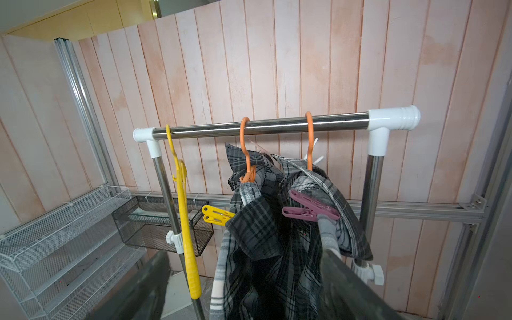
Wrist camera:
To set a cup at the far left of the pair in the image, next to which object should it go, the mauve clothespin at x=310, y=207 or the yellow clothespin at x=216, y=215?
1) the yellow clothespin
2) the mauve clothespin
1) the yellow clothespin
Slicing the image top to bottom at a point between the yellow clothespin at x=216, y=215 and the mauve clothespin at x=310, y=207, would the mauve clothespin at x=310, y=207 be in the right or left half?
1) left
2) right
2) right
